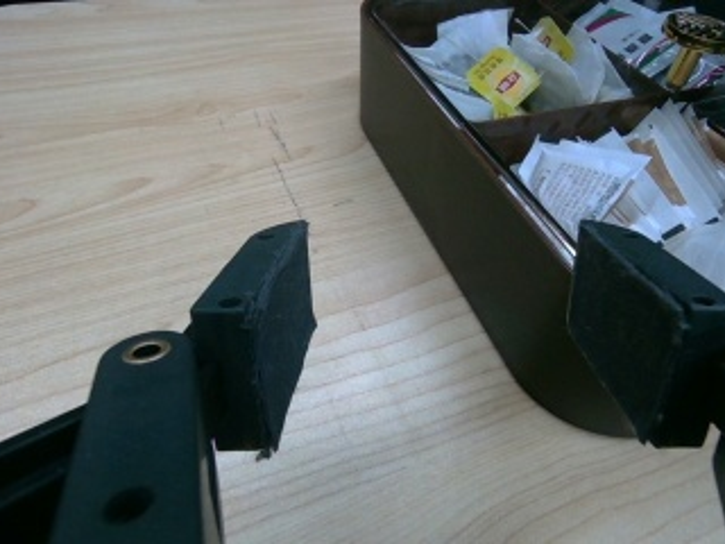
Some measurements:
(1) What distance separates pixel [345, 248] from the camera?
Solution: Measured from the camera, pixel [345, 248] is 22.4 centimetres away.
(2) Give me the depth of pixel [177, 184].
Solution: From where the picture was taken, pixel [177, 184] is about 25.2 centimetres away.
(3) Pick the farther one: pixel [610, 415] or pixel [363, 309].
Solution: Looking at pixel [610, 415] and pixel [363, 309], the one further back is pixel [363, 309].
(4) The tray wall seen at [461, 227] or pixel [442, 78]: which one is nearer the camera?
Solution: Between the tray wall seen at [461, 227] and pixel [442, 78], the one more in the foreground is the tray wall seen at [461, 227].
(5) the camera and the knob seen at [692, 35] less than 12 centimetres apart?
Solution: no
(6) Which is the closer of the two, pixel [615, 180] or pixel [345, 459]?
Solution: For pixel [615, 180] versus pixel [345, 459], closer to the camera is pixel [345, 459].
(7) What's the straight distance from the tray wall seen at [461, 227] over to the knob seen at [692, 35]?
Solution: In the real scene, the tray wall seen at [461, 227] and the knob seen at [692, 35] are separated by 13.6 centimetres, point to point.
